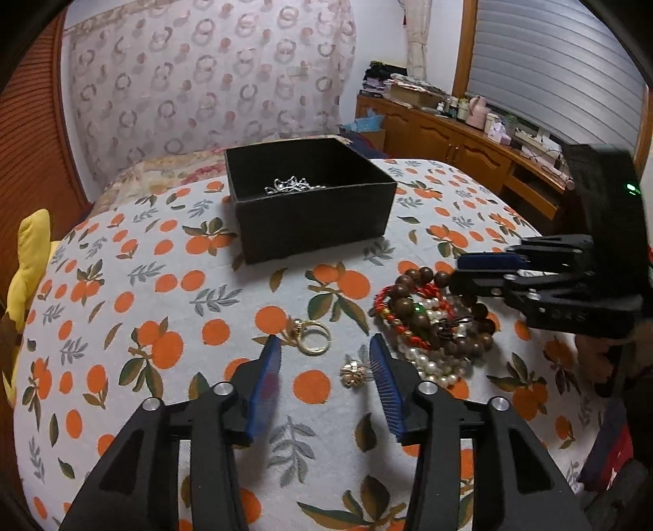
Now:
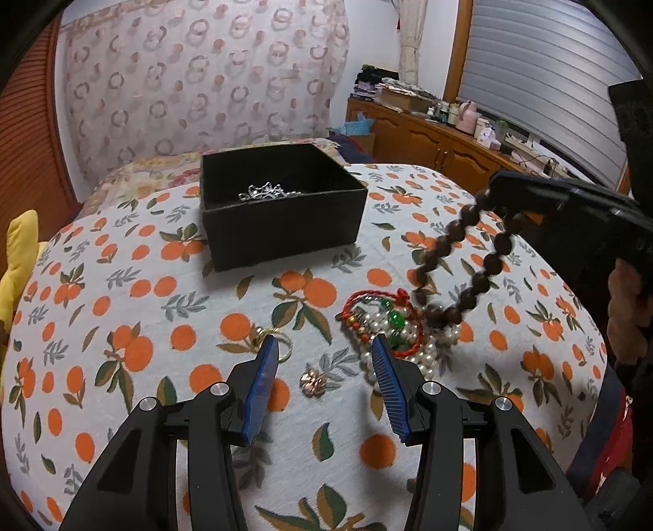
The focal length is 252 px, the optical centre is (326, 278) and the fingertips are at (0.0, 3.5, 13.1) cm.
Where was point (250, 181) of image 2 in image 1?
[275, 174]
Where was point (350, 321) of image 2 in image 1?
[384, 313]
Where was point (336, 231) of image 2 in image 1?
[366, 224]
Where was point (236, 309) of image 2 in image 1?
[270, 301]
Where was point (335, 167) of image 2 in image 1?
[360, 161]
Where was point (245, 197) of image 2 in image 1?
[272, 191]
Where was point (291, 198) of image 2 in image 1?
[319, 191]
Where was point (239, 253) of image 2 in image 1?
[271, 245]
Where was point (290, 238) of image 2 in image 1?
[322, 230]
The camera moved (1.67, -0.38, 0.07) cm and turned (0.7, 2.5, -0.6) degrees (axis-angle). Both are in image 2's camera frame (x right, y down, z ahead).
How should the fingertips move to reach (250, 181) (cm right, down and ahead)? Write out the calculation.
In image 1: (275, 174)
Lens distortion: too large to triangulate
Depth by eye ≈ 26.2 cm
Right of the camera ≈ -8.6 cm
Down from the camera ≈ -11.0 cm
Offset = (right, down, depth) − fingertips = (-8.6, -11.0, 26.2) − (0.0, 3.5, 13.1) = (-8.6, -14.5, 13.1) cm
Is that point where the fingertips would close? no
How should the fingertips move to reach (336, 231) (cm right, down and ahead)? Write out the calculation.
In image 1: (366, 224)
Lens distortion: small
With the camera's turn undone = (366, 224) rotated by (-0.7, -2.5, 0.6) degrees = (355, 228)
Shift in x = 355 − 336 = 19 px
Pixels from centre = 355 − 326 = 29 px
Depth = (focal length × move right − pixels from centre × move ahead) ÷ shift = (252 × 1.67 − 29 × 0.07) ÷ 19 = (420.84 − 2.03) ÷ 19 = 418.81 ÷ 19 = 22.0 cm
Right of the camera = (x − centre x) × depth ÷ focal length = (336 − 326) × 22.0 ÷ 252 = 0.9 cm
Down from the camera = (y − centre y) × depth ÷ focal length = (231 − 278) × 22.0 ÷ 252 = -4.1 cm
Offset = (right, down, depth) − fingertips = (0.9, -4.1, 22.0) − (0.0, 3.5, 13.1) = (0.9, -7.6, 8.9) cm
Is that point where the fingertips would close? no
